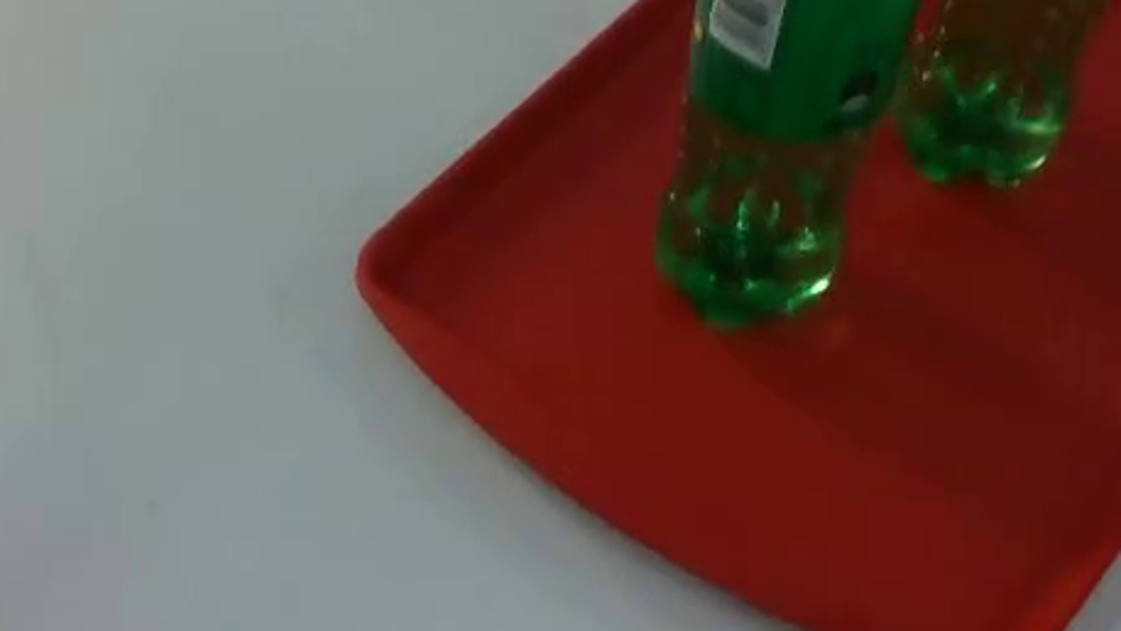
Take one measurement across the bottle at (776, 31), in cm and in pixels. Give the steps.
Actual size ≈ 5.8 cm
Endpoints: (697, 18), (904, 54)
Apparent size = √((904 - 697)² + (54 - 18)²) = 210 px
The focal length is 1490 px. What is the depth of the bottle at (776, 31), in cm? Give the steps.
Depth = focal length · actual size / apparent size = 1490 · 5.8 / 210 = 41.2 cm
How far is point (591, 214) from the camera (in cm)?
55.2
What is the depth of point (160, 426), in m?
0.512
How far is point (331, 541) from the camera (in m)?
0.480
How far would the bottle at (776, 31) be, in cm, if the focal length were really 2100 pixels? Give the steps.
Depth = focal length · actual size / apparent size = 2100 · 5.8 / 210 = 58.0 cm
